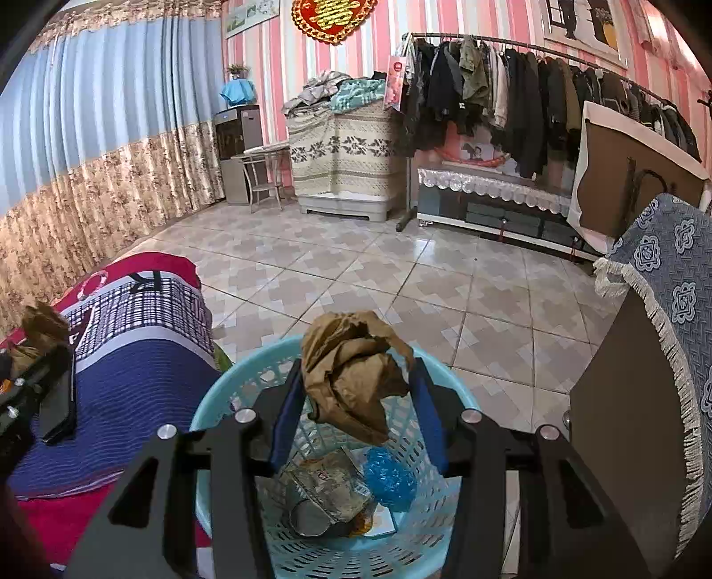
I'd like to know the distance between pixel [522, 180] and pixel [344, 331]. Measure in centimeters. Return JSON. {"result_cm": 194.1}
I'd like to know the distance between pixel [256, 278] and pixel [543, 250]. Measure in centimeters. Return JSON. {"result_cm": 177.2}
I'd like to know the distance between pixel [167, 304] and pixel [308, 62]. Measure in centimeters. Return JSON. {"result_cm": 247.9}
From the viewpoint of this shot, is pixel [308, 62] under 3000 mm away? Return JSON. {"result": true}
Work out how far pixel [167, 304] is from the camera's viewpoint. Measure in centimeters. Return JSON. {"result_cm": 34.6}
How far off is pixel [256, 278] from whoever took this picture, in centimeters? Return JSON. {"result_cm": 134.6}
